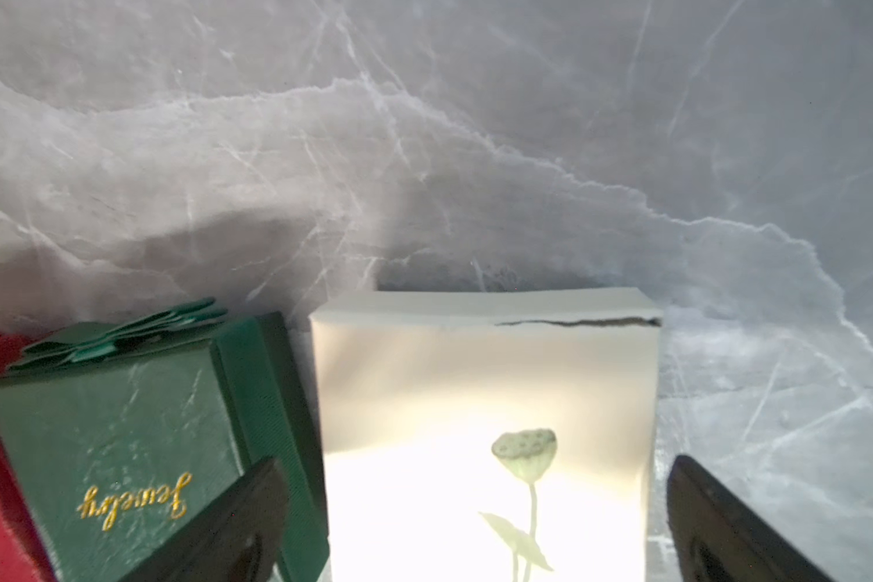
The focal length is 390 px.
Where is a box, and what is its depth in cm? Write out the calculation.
Pixel: (489, 397)
Edge pixels: (324, 450), (651, 450)
Span in the image = 651 - 324 = 327 px
Physical span ~ 8.5 cm
Distance = focal length * physical span / span in the image = 390 * 8.5 / 327 = 10.1 cm
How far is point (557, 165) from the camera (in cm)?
12.2
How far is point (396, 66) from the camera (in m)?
0.124
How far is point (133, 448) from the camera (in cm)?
11.6
